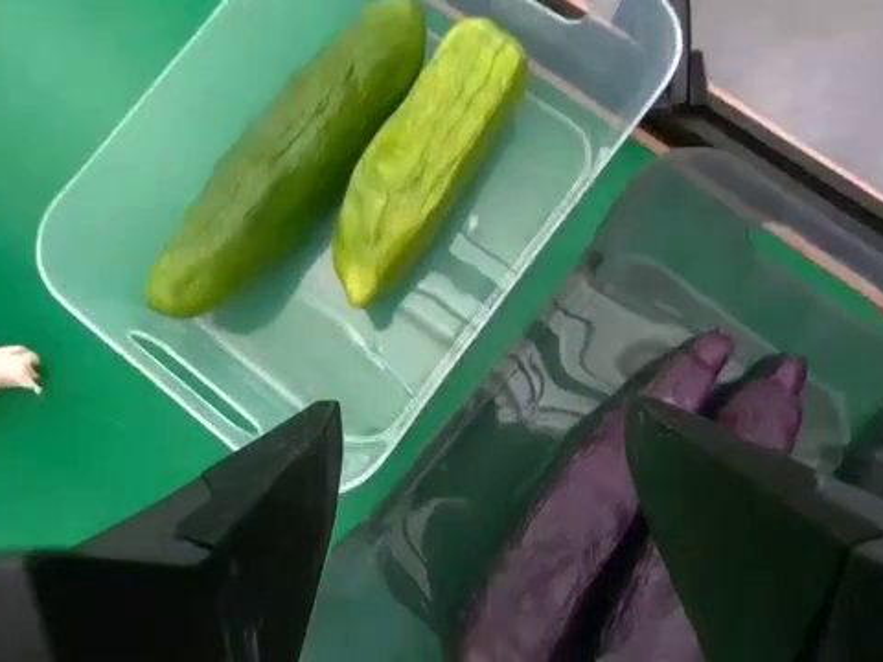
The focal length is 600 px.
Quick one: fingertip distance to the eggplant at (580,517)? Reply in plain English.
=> The fingertips are 4.4 inches from the eggplant at (580,517).
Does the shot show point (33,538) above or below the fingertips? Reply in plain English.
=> In the shot, point (33,538) is below the fingertips.
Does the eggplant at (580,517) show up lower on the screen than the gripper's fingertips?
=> Yes.
